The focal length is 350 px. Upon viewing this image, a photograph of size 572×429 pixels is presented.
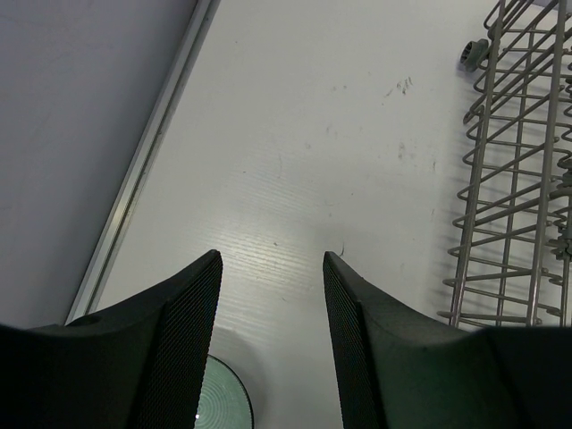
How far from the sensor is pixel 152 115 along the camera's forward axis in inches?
16.47

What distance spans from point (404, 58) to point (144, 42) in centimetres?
30.4

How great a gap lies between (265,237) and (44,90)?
0.226 meters

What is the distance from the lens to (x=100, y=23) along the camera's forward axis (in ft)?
1.005

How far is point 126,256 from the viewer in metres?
0.356

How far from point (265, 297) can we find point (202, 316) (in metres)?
0.237

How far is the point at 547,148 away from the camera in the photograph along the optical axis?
0.737 feet

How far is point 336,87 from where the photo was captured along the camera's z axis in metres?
0.413

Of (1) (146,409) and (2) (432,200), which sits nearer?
(1) (146,409)

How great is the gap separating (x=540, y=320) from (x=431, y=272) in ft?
0.372

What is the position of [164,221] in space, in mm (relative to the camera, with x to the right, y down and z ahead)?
(-127, 5, 366)

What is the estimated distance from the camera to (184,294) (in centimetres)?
9.7

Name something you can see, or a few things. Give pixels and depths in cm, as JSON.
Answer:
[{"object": "metal rail", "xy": [142, 170], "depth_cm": 39.4}, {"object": "pale green bowl", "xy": [222, 402], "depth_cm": 30.7}]

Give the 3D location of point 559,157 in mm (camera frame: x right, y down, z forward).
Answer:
(313, -67, 393)

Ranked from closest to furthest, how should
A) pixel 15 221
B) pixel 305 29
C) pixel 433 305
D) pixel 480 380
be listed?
pixel 480 380 → pixel 15 221 → pixel 433 305 → pixel 305 29

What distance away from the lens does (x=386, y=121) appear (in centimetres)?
40.3

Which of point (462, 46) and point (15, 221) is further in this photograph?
point (462, 46)

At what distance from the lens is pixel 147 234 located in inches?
14.25
